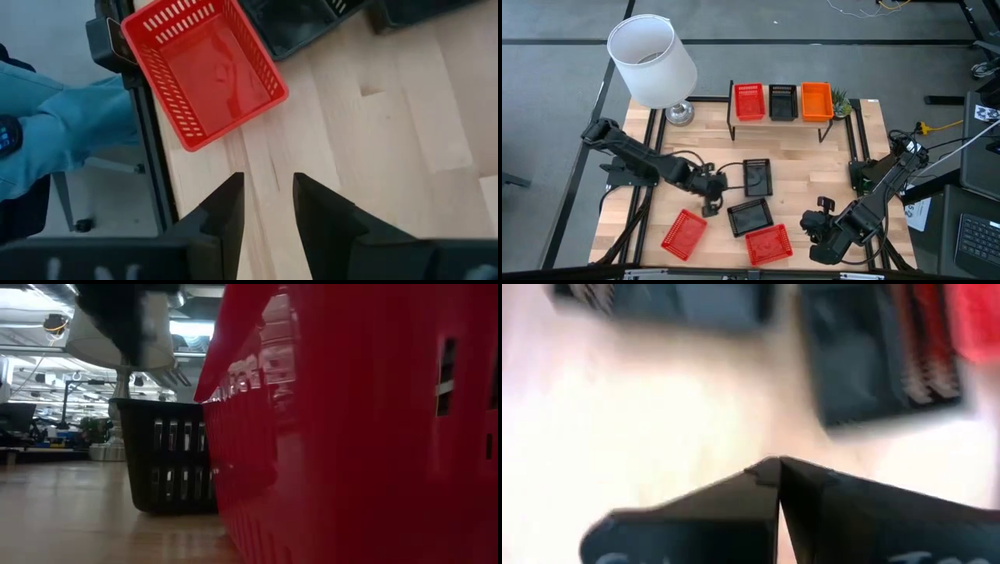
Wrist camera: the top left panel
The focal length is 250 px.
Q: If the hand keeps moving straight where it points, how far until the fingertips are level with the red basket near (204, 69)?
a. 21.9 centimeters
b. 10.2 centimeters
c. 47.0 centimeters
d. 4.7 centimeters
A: a
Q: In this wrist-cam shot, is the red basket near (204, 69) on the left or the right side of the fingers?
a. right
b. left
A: b
